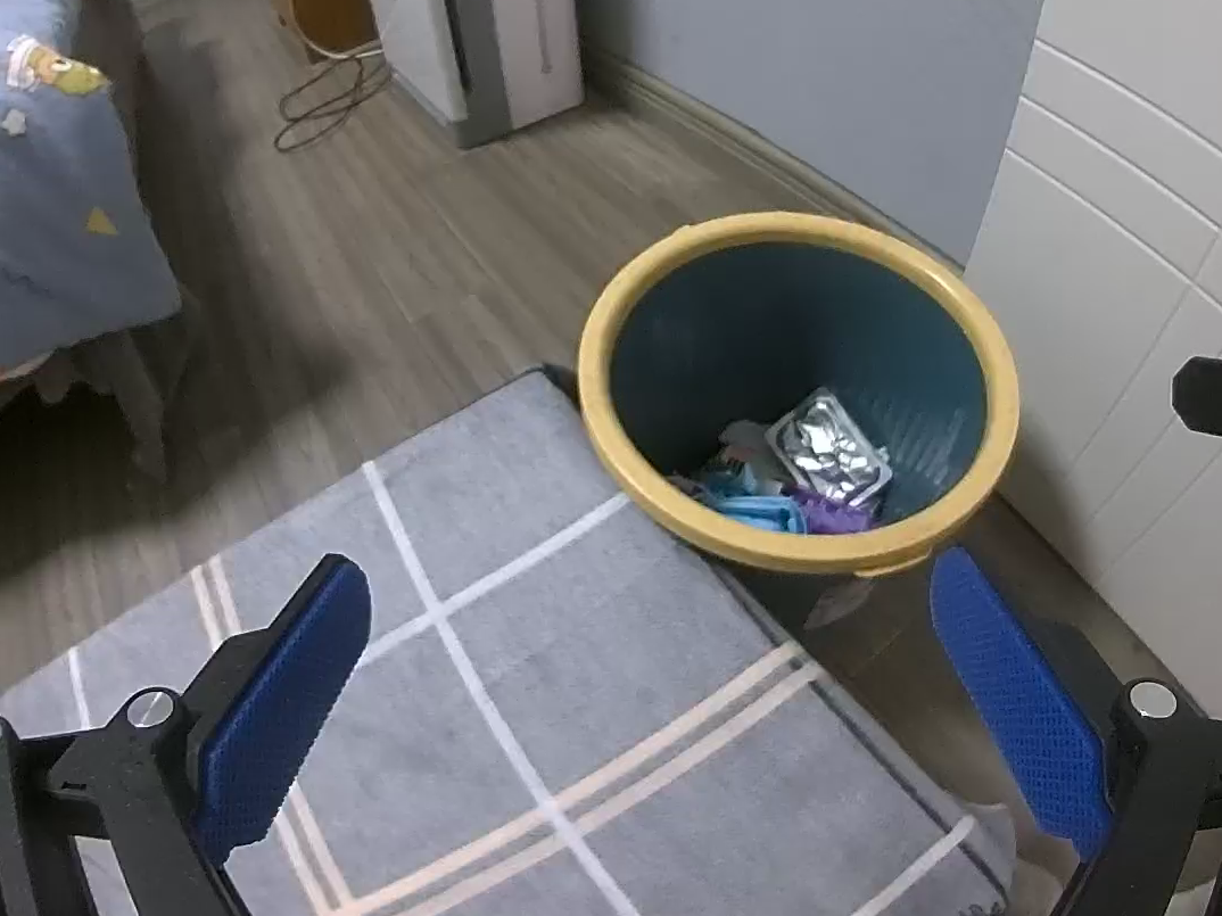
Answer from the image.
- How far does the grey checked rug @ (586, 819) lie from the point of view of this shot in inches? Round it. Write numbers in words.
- Ten inches.
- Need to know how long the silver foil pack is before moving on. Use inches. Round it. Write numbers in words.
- Four inches.
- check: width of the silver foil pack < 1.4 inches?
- No.
